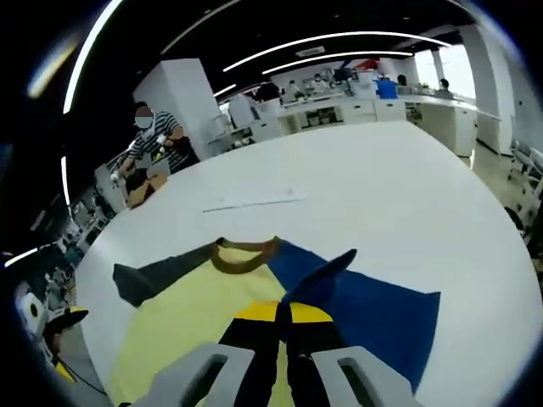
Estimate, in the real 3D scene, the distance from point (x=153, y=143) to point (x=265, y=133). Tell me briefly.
The 3D distance between point (x=153, y=143) and point (x=265, y=133) comes to 1.43 m.

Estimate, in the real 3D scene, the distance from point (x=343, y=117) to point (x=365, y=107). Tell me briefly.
The 3D distance between point (x=343, y=117) and point (x=365, y=107) comes to 0.31 m.

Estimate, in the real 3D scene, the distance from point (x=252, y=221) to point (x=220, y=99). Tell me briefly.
The 3D distance between point (x=252, y=221) and point (x=220, y=99) comes to 5.95 m.

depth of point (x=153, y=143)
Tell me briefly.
Point (x=153, y=143) is at a depth of 1.15 m.

